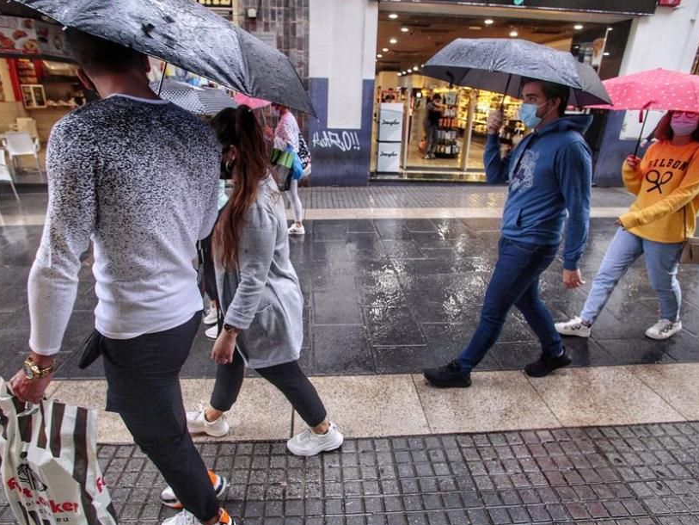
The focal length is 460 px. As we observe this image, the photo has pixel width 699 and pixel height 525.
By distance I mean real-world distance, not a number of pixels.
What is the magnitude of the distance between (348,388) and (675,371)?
2.37m

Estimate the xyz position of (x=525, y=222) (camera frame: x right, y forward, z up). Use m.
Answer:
(1.02, 2.67, 0.23)

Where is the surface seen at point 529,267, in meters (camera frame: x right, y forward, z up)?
(1.04, 2.69, -0.03)

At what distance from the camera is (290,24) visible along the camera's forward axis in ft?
27.2

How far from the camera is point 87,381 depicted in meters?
3.04

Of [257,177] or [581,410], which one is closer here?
[257,177]

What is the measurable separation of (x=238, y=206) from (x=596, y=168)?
1003 centimetres

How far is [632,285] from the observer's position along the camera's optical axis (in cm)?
486

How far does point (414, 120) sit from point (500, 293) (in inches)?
471

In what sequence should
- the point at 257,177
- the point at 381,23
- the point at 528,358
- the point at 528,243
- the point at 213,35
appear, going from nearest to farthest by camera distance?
the point at 213,35
the point at 257,177
the point at 528,243
the point at 528,358
the point at 381,23

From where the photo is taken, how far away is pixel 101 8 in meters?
1.14

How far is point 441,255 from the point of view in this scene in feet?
18.3

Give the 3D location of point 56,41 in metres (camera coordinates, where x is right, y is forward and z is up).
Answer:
(-5.80, 9.06, 4.36)

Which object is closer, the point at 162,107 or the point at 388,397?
the point at 162,107

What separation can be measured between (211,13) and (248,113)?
329 millimetres

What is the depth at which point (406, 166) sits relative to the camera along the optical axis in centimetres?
1145

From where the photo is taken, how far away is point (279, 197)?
71.6 inches

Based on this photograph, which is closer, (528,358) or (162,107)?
(162,107)

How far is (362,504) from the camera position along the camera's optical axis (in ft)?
7.20

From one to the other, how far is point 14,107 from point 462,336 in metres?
13.9

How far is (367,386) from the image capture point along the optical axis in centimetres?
307

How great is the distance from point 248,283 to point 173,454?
68 centimetres

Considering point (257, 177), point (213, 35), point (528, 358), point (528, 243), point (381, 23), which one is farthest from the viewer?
point (381, 23)
